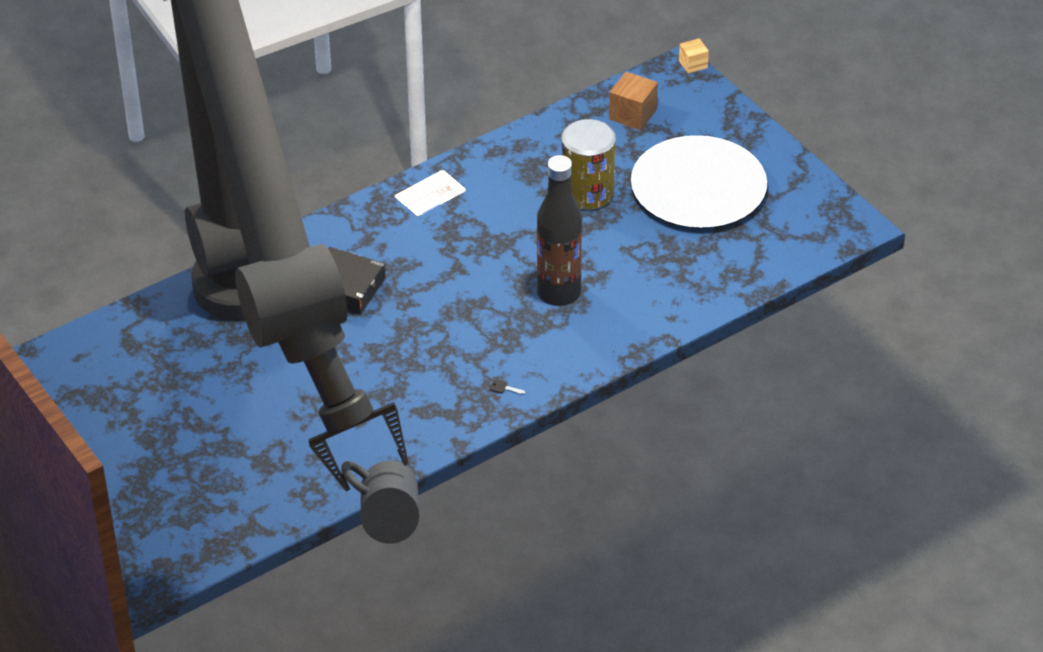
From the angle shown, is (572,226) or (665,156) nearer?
(572,226)

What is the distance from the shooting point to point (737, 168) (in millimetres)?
3848

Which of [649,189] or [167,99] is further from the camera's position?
[167,99]

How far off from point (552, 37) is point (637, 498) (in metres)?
1.158

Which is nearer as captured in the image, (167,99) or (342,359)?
(342,359)

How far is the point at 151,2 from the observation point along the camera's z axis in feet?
14.686

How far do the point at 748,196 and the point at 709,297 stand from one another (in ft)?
0.649

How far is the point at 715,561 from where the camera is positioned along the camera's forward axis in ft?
13.866

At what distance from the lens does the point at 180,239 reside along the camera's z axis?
4746 millimetres

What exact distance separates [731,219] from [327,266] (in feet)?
2.716

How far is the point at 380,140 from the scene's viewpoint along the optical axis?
4925 millimetres

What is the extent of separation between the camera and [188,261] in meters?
4.706

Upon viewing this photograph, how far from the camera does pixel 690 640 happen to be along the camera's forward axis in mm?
4116

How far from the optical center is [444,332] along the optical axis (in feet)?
11.926

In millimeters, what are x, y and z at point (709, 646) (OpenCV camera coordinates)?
(284, 484, 4108)

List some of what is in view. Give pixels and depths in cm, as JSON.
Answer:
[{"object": "can", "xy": [591, 162], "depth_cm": 373.4}, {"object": "mug", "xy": [385, 500], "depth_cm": 315.7}]

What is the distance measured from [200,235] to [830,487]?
1.251 m

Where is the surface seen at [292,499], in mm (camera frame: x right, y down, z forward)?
(-288, 218, 3428)
